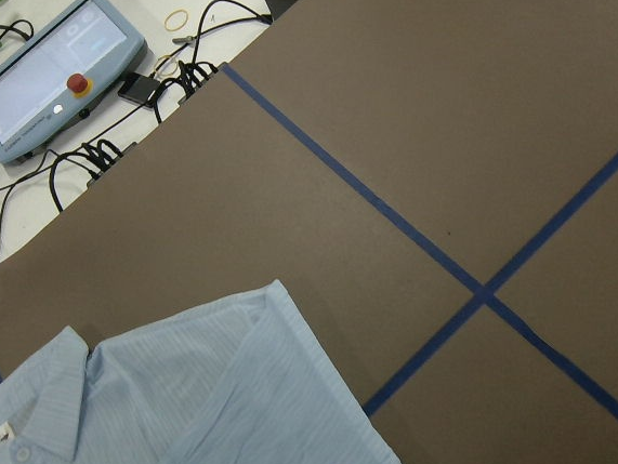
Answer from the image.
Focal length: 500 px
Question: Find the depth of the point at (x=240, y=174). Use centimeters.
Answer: 52.4 centimeters

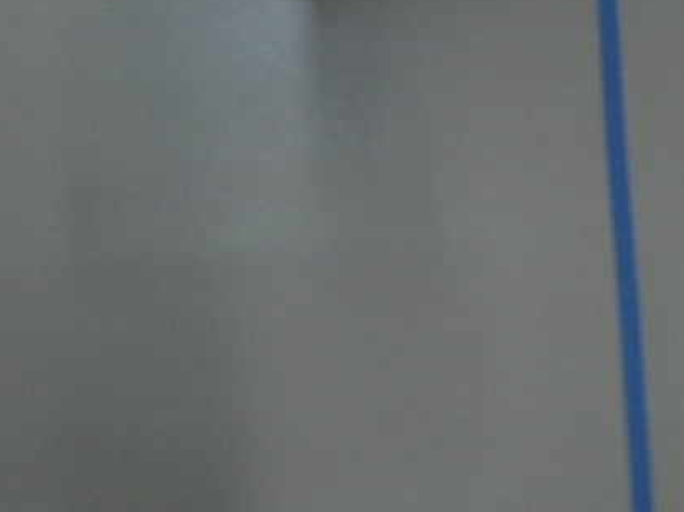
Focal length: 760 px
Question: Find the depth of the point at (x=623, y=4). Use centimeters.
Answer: 38.1 centimeters

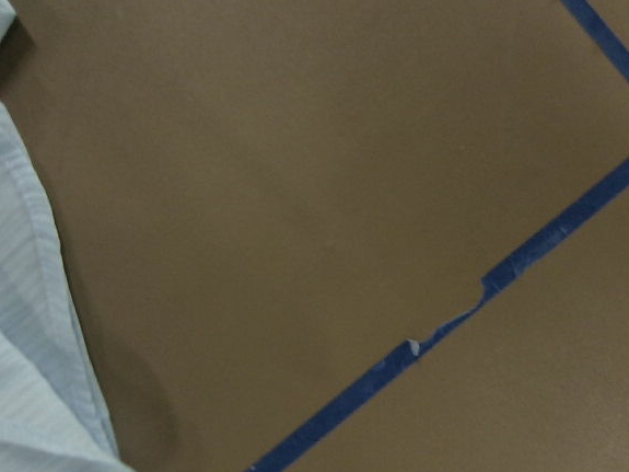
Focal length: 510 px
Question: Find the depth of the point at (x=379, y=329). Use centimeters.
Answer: 22.6 centimeters

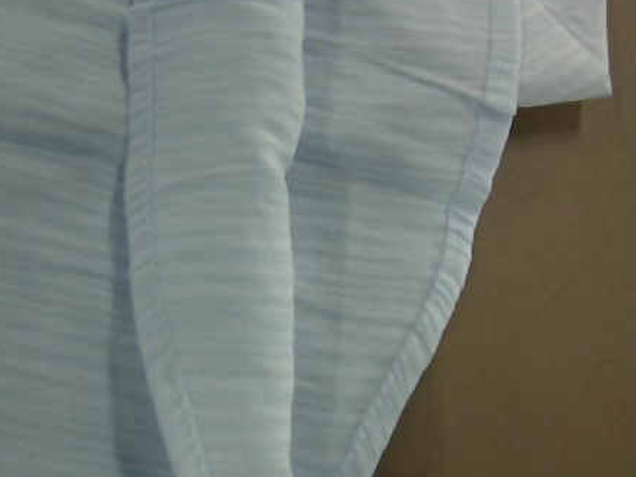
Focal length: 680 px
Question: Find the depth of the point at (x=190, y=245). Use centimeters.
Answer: 17.5 centimeters

